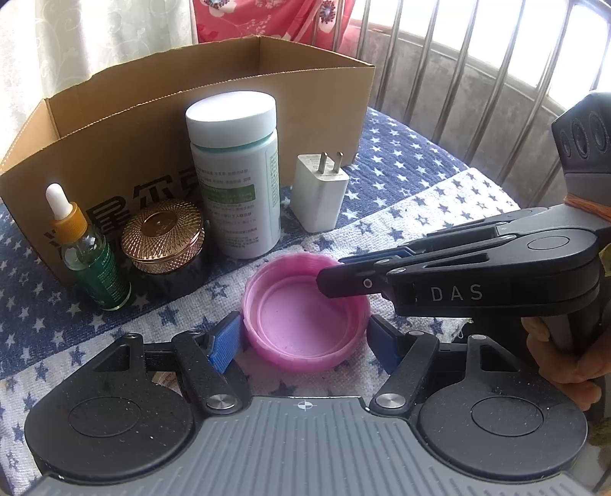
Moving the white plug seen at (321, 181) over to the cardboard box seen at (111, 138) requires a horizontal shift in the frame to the left.
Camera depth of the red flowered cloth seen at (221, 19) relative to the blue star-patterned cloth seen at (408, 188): farther.
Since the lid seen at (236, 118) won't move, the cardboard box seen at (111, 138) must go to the right in the image to meet it.
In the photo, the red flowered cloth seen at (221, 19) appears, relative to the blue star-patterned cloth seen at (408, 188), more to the left.
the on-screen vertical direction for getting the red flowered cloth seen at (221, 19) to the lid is down
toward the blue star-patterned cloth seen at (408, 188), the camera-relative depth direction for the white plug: farther
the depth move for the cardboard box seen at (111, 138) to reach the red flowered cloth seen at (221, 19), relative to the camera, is farther
